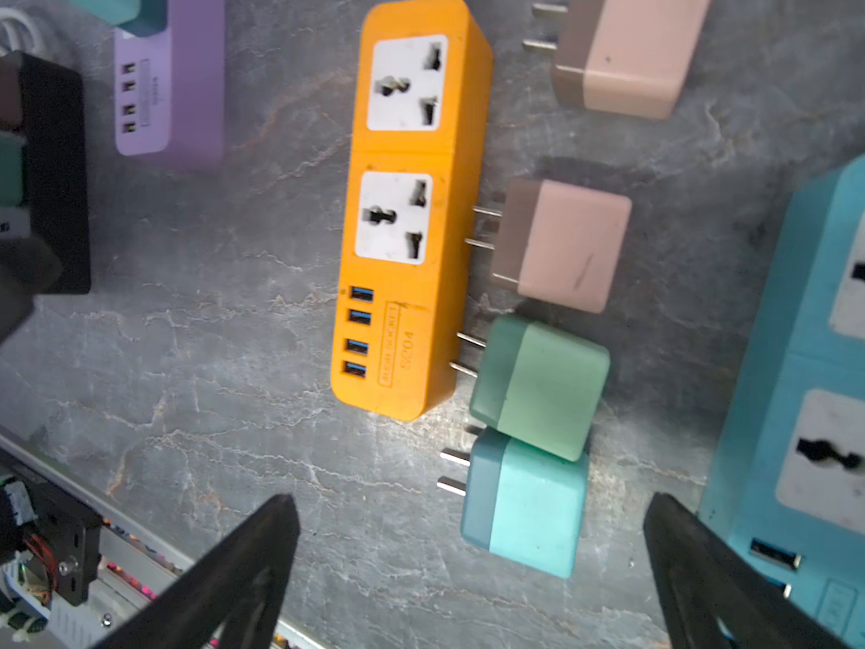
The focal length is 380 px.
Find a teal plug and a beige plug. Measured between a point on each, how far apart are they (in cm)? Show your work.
Teal plug: at (525, 489), depth ≈ 14.4 cm
Beige plug: at (622, 50), depth ≈ 12.7 cm
Offset in the image plane ≈ 14.9 cm
Depth offset = 14.4 - 12.7 = 1.7 cm
Distance = √(offset in the image plane² + depth offset²) = √(14.9² + 1.7²) = 15.0 cm
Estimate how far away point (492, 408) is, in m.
0.15
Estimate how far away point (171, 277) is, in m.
0.26
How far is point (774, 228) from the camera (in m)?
0.14
